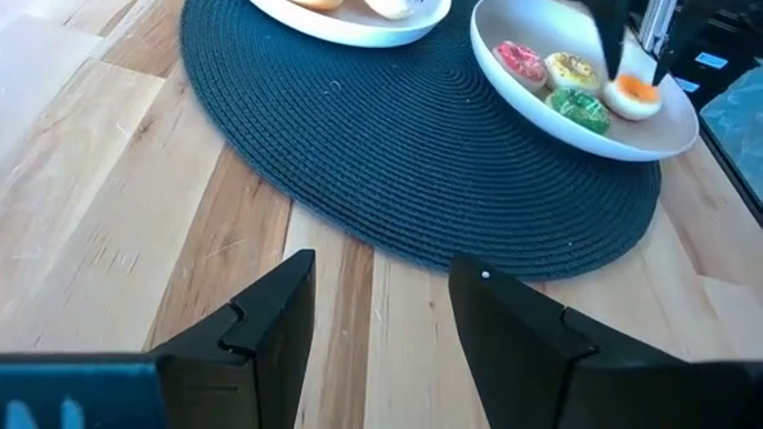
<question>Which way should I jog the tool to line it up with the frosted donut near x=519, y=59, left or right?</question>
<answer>Right.</answer>
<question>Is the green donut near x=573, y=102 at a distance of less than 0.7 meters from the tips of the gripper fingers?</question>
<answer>Yes.</answer>
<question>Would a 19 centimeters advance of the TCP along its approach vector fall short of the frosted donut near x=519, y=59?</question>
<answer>Yes.</answer>
